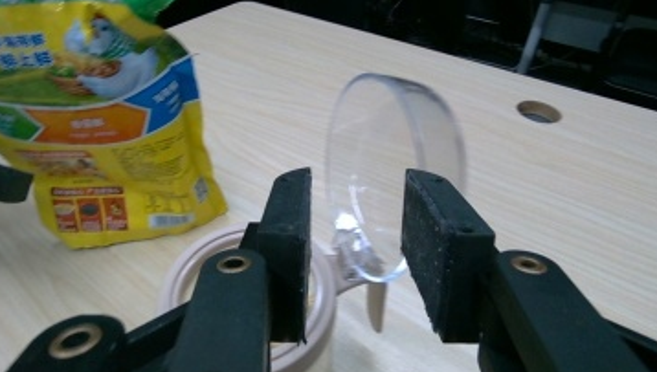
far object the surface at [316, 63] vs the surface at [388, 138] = surface at [316, 63]
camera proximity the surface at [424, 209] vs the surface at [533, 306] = surface at [533, 306]
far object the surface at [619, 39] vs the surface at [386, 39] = surface at [619, 39]
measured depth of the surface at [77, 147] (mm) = 248
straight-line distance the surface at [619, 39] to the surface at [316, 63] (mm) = 1023
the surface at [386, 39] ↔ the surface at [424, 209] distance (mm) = 577
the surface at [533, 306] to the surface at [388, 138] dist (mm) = 115
